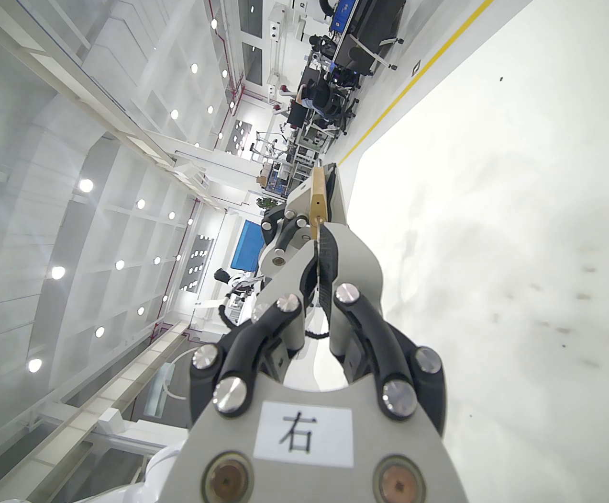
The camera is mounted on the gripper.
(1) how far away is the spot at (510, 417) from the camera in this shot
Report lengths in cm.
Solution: 15.5cm
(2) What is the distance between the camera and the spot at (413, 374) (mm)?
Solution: 68mm
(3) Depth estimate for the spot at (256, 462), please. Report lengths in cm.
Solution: 5.0cm
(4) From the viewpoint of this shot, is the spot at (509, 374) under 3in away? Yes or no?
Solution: No
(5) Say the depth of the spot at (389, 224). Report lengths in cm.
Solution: 39.3cm
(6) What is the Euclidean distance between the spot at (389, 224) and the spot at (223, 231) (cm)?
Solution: 627.3cm
